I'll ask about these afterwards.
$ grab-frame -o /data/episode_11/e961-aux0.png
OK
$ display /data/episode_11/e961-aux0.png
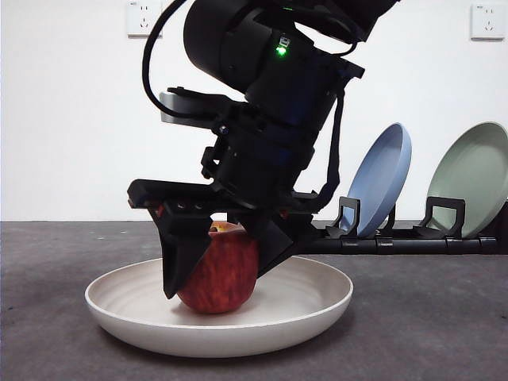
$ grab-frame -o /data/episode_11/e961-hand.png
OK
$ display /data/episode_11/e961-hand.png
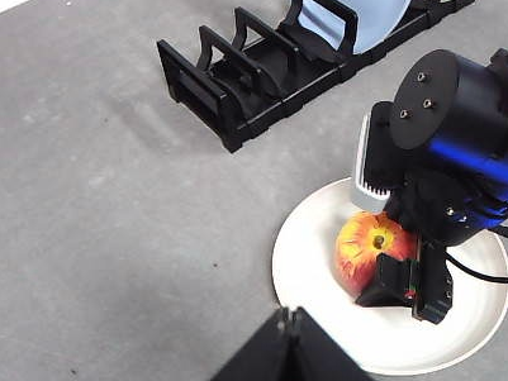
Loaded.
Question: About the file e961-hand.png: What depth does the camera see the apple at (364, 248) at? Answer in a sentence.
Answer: The apple at (364, 248) appears at a camera distance of 18 inches.

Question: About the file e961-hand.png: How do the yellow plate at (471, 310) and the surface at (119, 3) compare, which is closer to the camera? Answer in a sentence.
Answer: Of the two, the yellow plate at (471, 310) and the surface at (119, 3), the one nearest the camera is the yellow plate at (471, 310).

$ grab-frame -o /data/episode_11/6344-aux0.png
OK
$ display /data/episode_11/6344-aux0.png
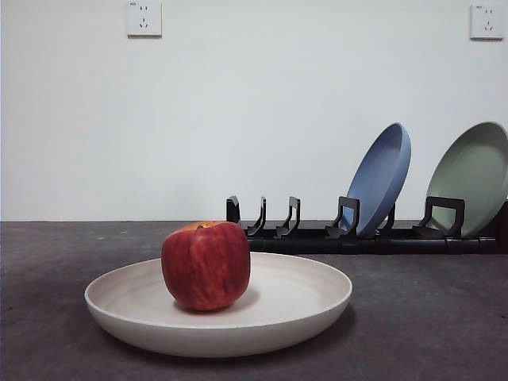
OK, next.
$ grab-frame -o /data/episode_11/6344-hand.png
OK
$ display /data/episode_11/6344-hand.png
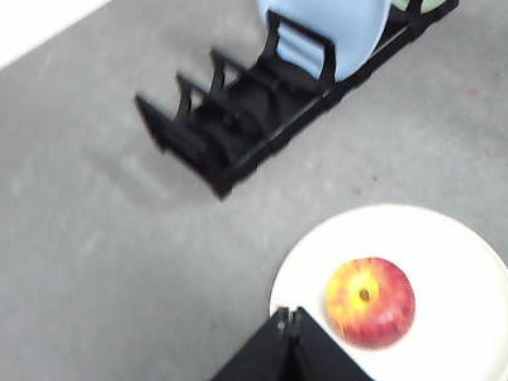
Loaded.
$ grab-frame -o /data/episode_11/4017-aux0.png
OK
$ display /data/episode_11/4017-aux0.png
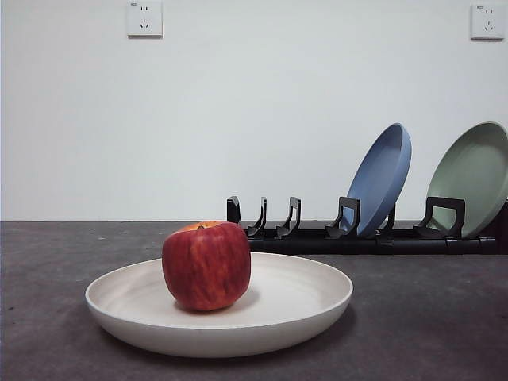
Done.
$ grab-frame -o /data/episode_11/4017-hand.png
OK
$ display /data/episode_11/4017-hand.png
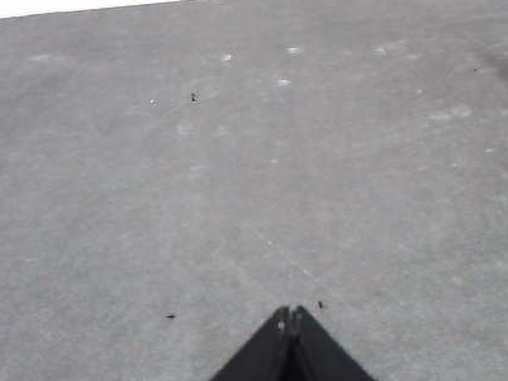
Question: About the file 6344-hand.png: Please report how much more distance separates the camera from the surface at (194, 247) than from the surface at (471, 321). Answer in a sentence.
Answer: Behind the surface at (471, 321), at a greater camera distance, sits the surface at (194, 247), by 4 inches.

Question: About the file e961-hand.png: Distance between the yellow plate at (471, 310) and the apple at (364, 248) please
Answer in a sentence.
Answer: Measured in 3D, the distance from the yellow plate at (471, 310) to the apple at (364, 248) is 4 inches.

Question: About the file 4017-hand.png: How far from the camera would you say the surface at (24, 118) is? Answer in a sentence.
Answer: Relative to the camera, the surface at (24, 118) sits at a depth of 19 inches.

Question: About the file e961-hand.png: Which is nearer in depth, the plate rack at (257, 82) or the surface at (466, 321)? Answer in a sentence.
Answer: Out of the plate rack at (257, 82) and the surface at (466, 321), closest to the camera is the surface at (466, 321).

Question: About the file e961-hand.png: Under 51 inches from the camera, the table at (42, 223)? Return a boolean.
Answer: true

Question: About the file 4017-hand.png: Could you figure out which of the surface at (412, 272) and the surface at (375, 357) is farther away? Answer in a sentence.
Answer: For the surface at (412, 272) versus the surface at (375, 357), the deeper object is the surface at (412, 272).

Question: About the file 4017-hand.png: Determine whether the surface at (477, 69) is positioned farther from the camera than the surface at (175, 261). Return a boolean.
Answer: true

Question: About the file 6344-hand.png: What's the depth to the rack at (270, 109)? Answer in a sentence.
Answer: The distance between the lens and the rack at (270, 109) is 25 inches.

